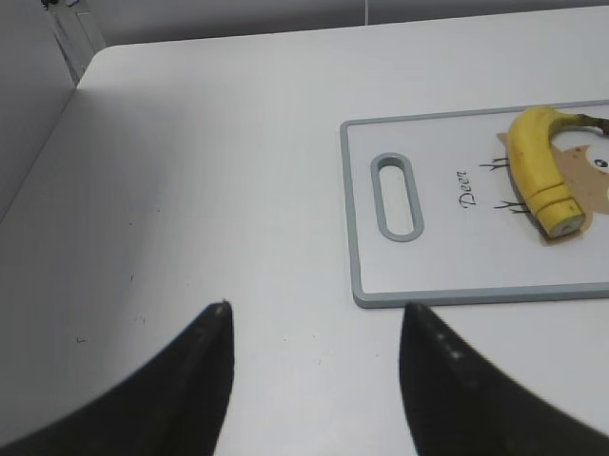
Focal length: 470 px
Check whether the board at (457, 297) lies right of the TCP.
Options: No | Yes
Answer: Yes
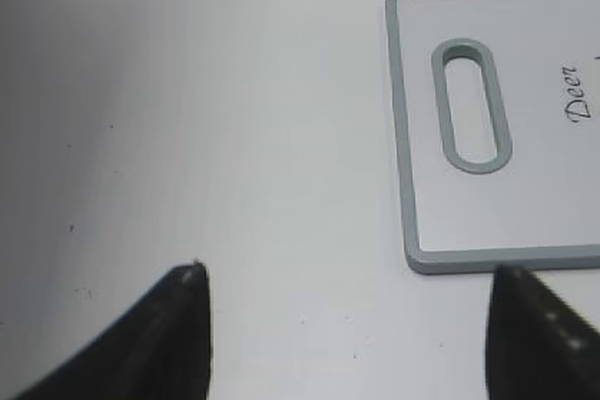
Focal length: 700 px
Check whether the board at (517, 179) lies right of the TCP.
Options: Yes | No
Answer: Yes
